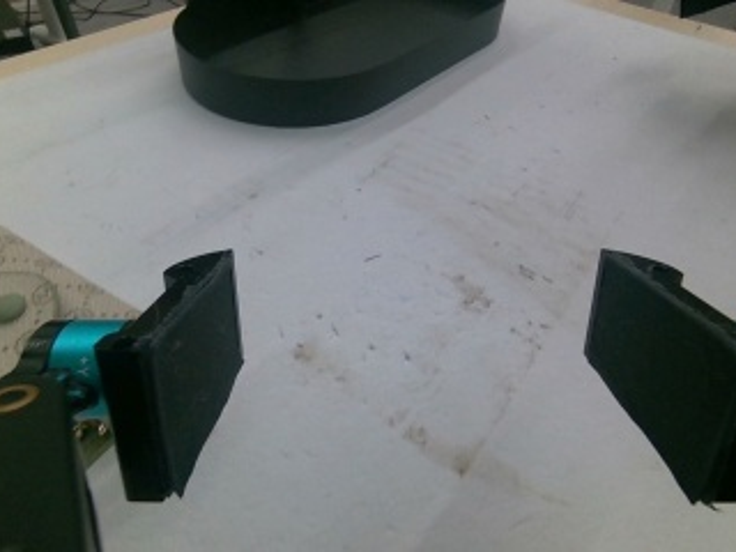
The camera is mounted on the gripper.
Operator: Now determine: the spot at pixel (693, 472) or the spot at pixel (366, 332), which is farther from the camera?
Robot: spot at pixel (366, 332)
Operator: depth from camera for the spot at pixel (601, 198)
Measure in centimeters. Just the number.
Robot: 26.9
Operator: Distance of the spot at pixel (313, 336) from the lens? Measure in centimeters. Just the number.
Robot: 19.5
